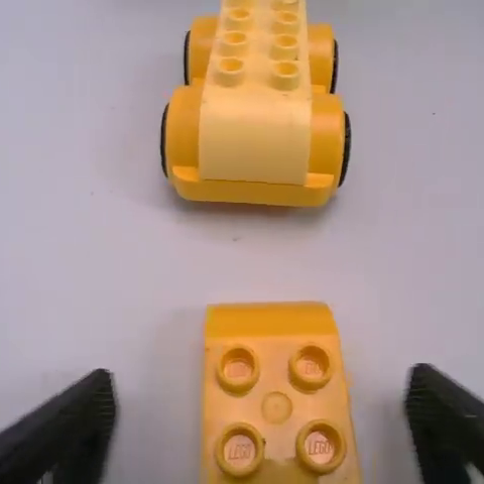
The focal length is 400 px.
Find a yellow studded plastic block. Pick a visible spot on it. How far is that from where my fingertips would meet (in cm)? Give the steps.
Where the fingertips would meet: at (261, 388), depth ≈ 9.5 cm
Yellow studded plastic block: at (276, 426), depth ≈ 8.1 cm
Ahead = object depth - fingertip depth = 8.1 - 9.5 = -1.4 cm
Right of the fingertips ≈ 0.3 cm
Down from the fingertips ≈ 0.3 cm
Distance = √(ahead² + right² + down²) = √((-1.4)² + 0.3² + 0.3²) = 1.5 cm
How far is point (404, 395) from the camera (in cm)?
8.6
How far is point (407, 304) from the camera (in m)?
0.123
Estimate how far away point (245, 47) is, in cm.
12.6
